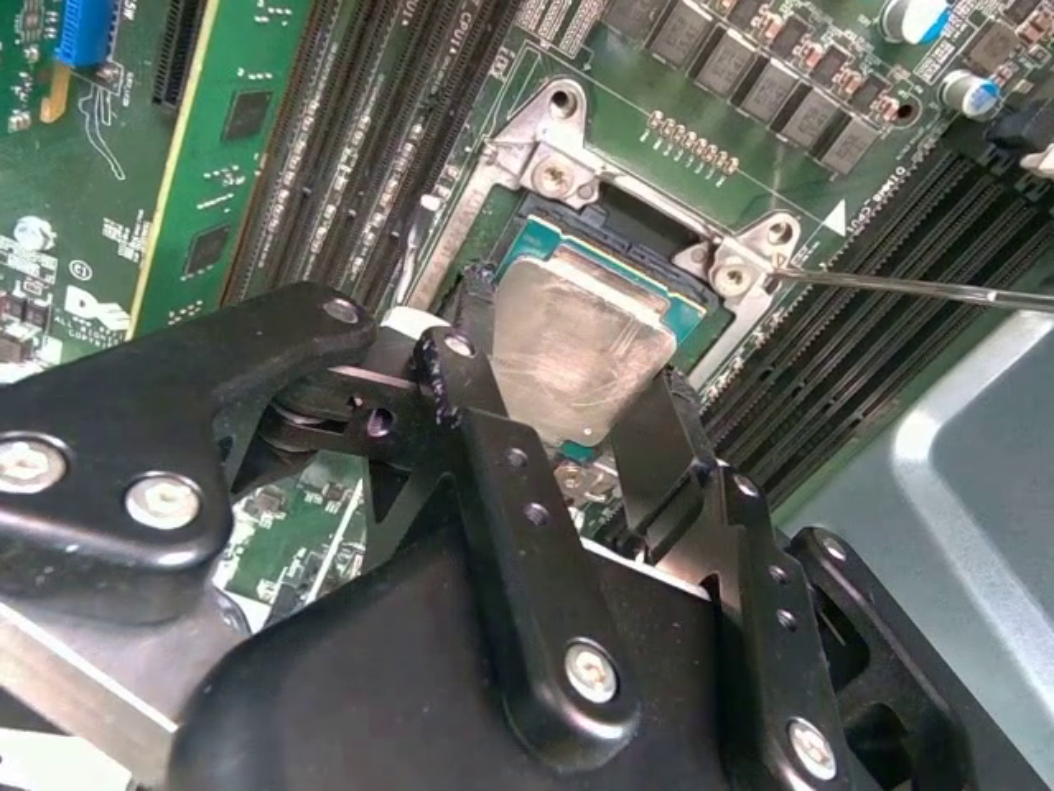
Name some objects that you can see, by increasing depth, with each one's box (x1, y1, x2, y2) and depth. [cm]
- gray metal panel: [0, 597, 244, 788], 5.3 cm
- thin metal rod: [772, 269, 1054, 313], 10.1 cm
- black RAM slot: [152, 0, 206, 112], 11.7 cm
- blue connector: [56, 0, 117, 68], 11.9 cm
- cylindrical capacitor: [940, 69, 1001, 120], 12.2 cm
- black RAM slot: [268, 0, 397, 288], 12.4 cm
- black RAM slot: [224, 0, 341, 303], 12.6 cm
- black RAM slot: [356, 2, 519, 308], 12.8 cm
- black RAM slot: [310, 0, 463, 288], 12.9 cm
- green motherboard: [0, 0, 1054, 626], 14.0 cm
- gray metal panel: [784, 313, 1054, 784], 15.4 cm
- black RAM slot: [703, 135, 1054, 504], 16.4 cm

